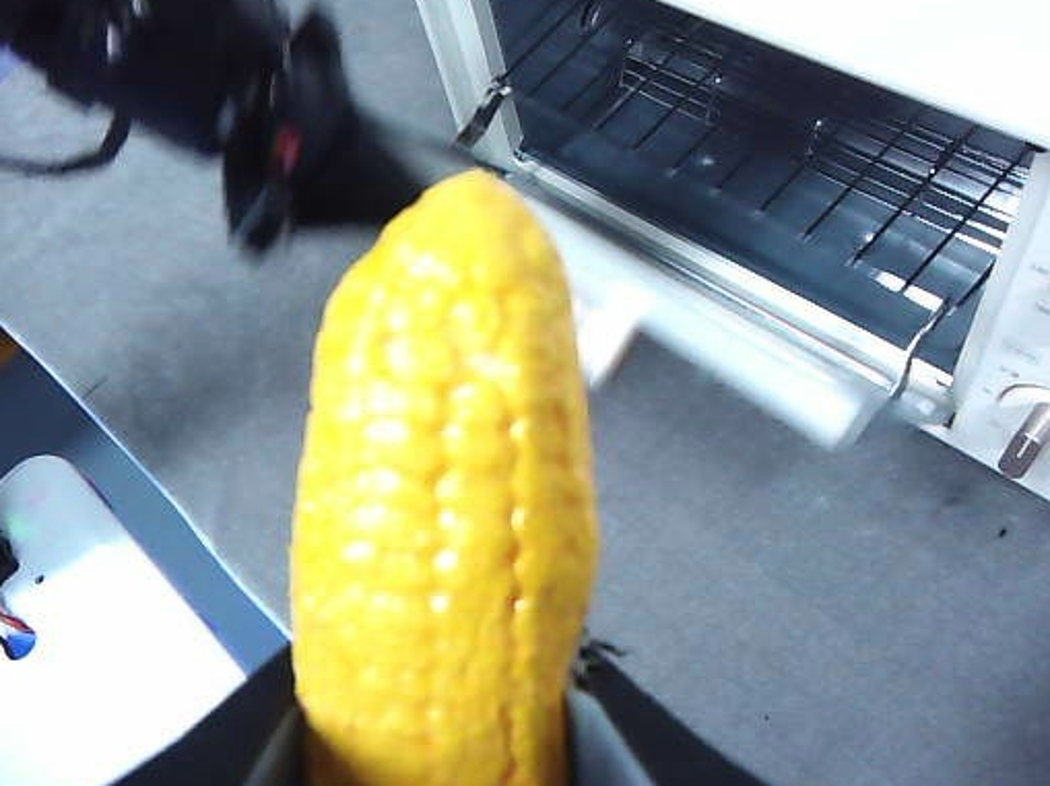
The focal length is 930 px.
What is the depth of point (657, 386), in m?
0.488
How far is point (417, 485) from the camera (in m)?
0.098
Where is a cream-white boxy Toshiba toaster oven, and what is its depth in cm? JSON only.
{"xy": [822, 186], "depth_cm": 48.8}
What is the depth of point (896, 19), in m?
0.280
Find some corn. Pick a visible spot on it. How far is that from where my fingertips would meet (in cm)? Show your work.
Where the fingertips would meet: at (440, 657), depth ≈ 13.4 cm
Corn: at (446, 541), depth ≈ 9.7 cm
Forward = object depth − fingertip depth = 9.7 − 13.4 = -3.7 cm
Right of the fingertips ≈ 0.1 cm
Down from the fingertips ≈ -1.9 cm
Distance = √(forward² + right² + down²) = √((-3.7)² + 0.1² + (-1.9)²) = 4.2 cm
